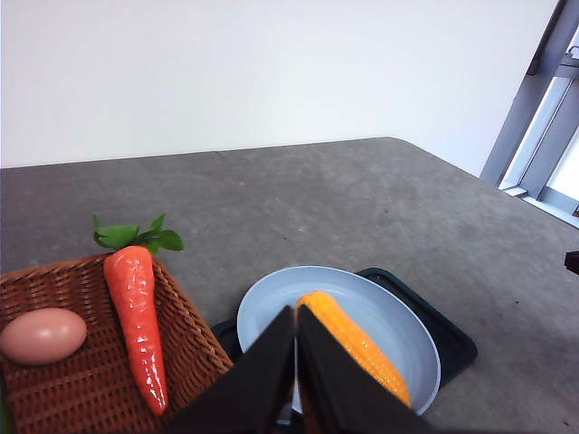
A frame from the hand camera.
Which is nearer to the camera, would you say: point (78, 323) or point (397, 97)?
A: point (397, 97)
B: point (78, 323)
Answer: B: point (78, 323)
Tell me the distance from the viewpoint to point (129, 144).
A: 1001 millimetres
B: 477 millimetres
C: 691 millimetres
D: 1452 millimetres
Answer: C: 691 millimetres
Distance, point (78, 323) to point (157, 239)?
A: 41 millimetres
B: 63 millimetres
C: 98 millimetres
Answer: C: 98 millimetres
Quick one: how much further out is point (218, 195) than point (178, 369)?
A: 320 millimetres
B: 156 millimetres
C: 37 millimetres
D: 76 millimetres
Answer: A: 320 millimetres
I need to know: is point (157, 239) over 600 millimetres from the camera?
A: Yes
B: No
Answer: B: No
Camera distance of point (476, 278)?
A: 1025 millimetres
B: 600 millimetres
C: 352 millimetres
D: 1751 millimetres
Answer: B: 600 millimetres
